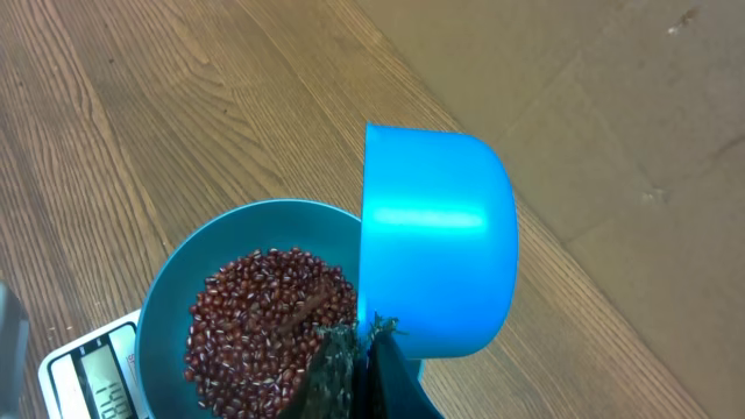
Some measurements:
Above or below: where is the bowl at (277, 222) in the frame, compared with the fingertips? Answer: above
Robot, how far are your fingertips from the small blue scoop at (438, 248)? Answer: 1.2 inches
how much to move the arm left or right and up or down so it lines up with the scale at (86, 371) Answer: 7.6 inches left and 5.4 inches down
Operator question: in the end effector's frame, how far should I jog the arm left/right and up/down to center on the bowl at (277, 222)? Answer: 2.7 inches left and 2.1 inches down
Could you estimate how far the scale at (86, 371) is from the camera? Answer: 10.0 inches
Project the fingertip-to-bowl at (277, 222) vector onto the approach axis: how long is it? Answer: 6.8 inches
